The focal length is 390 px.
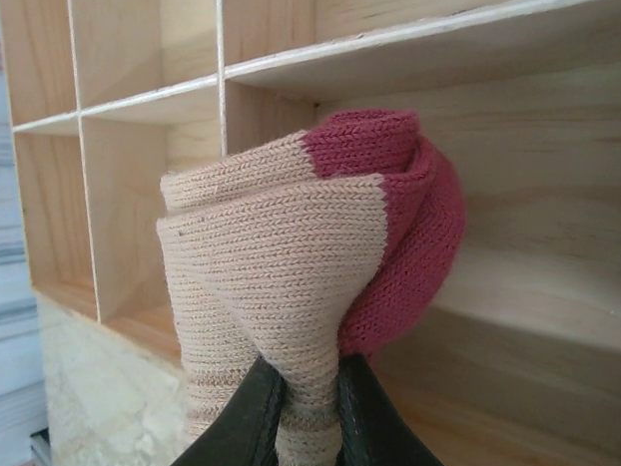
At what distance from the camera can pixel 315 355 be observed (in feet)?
0.247

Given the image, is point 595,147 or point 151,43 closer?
point 595,147

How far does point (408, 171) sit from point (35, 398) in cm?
60.6

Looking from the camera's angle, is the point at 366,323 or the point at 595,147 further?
the point at 595,147

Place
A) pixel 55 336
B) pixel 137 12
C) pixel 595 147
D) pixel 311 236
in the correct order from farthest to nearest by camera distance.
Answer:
pixel 55 336 > pixel 137 12 > pixel 595 147 > pixel 311 236

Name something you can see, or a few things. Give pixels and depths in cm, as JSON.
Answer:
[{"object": "beige sock", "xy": [279, 242], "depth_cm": 7.3}]

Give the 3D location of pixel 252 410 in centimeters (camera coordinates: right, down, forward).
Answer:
(-1.0, 2.9, 6.4)

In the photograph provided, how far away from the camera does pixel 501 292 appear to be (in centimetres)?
12.3

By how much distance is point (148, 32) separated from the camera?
8.29 inches

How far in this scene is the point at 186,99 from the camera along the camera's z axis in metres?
0.146

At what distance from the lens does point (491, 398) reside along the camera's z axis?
129 millimetres

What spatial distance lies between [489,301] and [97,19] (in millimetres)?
216

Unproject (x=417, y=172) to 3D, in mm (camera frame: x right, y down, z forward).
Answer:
(20, -12, 75)

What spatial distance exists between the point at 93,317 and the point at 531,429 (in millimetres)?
211

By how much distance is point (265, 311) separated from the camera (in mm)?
76

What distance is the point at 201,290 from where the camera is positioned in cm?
8.6

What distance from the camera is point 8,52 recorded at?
25.2cm

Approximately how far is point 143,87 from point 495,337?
0.207 m
